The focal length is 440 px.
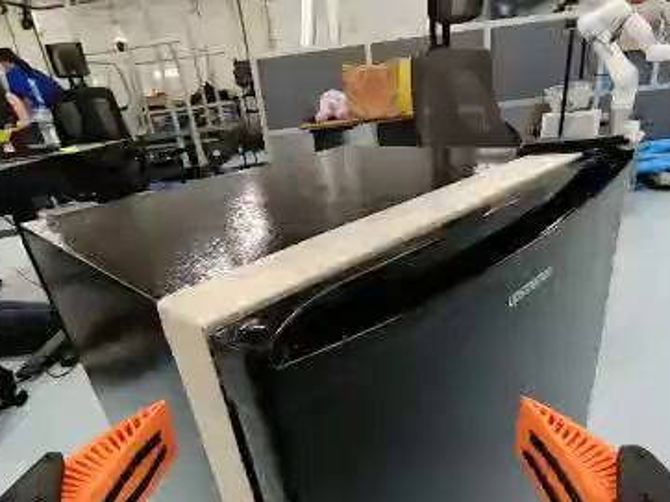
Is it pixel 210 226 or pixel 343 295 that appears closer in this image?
pixel 343 295

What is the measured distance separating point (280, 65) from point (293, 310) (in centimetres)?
351.6

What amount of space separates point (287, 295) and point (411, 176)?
0.260 meters

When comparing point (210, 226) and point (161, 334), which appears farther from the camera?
point (210, 226)

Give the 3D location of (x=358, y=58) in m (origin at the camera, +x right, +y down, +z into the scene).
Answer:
(0.170, -1.367, 3.418)

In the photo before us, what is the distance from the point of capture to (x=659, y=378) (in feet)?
4.168

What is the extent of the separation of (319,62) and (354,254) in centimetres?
344.1

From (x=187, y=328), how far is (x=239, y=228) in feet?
0.444

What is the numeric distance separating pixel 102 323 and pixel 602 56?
334.3 centimetres

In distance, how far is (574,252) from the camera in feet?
1.244

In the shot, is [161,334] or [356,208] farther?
[356,208]

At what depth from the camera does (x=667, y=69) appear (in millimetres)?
3429

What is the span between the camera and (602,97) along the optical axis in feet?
10.292

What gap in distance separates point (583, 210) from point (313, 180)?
25.1 cm

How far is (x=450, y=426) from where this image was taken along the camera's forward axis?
283 millimetres

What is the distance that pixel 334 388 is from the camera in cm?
20.1

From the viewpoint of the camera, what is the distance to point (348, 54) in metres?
3.398

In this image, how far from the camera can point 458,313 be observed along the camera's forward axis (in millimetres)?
261

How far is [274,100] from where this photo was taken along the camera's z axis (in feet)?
11.569

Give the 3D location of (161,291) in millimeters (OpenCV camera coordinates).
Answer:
(-90, 22, 231)

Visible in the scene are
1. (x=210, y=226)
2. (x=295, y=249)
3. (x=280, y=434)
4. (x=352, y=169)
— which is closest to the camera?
(x=280, y=434)

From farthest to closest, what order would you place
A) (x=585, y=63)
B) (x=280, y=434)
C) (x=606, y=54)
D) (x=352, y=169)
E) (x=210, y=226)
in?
1. (x=585, y=63)
2. (x=606, y=54)
3. (x=352, y=169)
4. (x=210, y=226)
5. (x=280, y=434)

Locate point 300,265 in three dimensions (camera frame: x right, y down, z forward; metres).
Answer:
(-0.018, 0.009, 0.235)
